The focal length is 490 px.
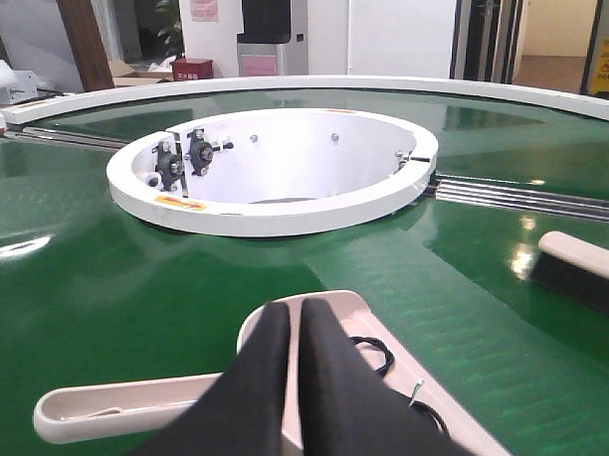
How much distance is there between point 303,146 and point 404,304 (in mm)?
741

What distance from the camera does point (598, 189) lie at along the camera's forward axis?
0.80m

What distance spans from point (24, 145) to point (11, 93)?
723 mm

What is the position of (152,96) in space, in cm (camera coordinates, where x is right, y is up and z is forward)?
(-49.5, 42.9, 159.0)

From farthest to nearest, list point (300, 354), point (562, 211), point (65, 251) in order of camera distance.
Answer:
point (562, 211) → point (65, 251) → point (300, 354)

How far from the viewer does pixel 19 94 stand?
1655 mm

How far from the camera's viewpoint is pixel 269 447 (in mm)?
65

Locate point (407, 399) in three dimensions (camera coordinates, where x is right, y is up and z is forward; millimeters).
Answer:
(76, -128, 374)

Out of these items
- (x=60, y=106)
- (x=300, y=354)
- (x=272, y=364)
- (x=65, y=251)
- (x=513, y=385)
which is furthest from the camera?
(x=60, y=106)

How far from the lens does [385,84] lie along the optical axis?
5.352 feet

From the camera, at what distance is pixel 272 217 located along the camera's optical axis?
25.24 inches

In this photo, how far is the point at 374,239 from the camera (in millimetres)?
648

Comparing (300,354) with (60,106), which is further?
(60,106)

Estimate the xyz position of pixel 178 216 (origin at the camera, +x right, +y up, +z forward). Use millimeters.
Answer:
(-171, 16, 663)

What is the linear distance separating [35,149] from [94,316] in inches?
27.83

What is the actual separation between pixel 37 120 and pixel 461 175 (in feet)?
3.63

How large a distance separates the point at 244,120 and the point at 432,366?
849mm

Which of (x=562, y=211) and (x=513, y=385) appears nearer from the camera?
(x=513, y=385)

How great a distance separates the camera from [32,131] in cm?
120.0

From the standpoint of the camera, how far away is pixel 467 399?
40.5cm

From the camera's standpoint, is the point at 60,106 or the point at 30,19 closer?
the point at 60,106

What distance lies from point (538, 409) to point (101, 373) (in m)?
0.36

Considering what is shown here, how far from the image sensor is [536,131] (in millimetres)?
1115
